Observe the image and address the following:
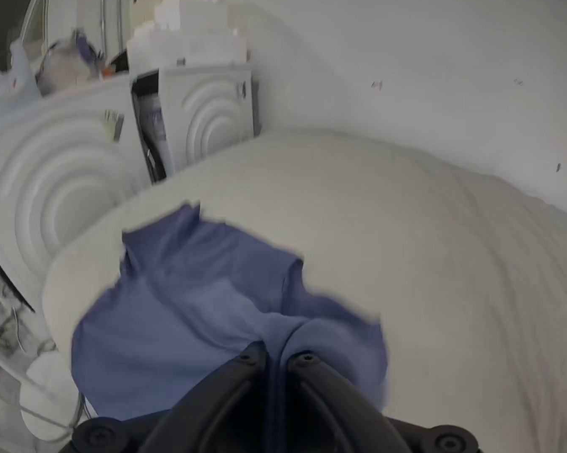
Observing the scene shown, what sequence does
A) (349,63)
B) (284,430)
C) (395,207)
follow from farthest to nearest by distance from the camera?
(349,63), (395,207), (284,430)

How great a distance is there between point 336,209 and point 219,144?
2.376ft

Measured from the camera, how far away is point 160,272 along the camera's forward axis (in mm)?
339

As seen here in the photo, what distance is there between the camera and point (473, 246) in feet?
1.265

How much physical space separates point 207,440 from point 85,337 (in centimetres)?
37.0

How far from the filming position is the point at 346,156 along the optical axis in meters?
0.761

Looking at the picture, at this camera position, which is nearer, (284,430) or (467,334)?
(284,430)

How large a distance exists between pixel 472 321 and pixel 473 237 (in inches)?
9.28

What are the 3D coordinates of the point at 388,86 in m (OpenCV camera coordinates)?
(0.467, -0.638, 0.898)

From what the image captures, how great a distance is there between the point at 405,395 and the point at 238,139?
3.803ft

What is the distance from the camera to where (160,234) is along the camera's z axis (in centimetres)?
41.5

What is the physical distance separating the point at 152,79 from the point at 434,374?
1.004 meters

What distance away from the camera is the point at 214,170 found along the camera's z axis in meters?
0.672

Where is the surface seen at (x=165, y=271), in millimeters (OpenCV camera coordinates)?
(-186, 68, 342)

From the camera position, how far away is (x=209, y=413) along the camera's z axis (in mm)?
51

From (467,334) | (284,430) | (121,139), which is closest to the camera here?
(284,430)

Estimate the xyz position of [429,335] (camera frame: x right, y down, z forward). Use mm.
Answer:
(189, 137, 249)

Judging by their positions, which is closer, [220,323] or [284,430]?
[284,430]

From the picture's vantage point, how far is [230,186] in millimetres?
579

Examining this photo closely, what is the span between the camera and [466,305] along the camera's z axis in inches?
10.92

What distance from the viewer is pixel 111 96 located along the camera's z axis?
509 millimetres

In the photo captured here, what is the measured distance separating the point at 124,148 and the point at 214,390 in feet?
2.550

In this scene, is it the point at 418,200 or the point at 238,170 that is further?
the point at 238,170
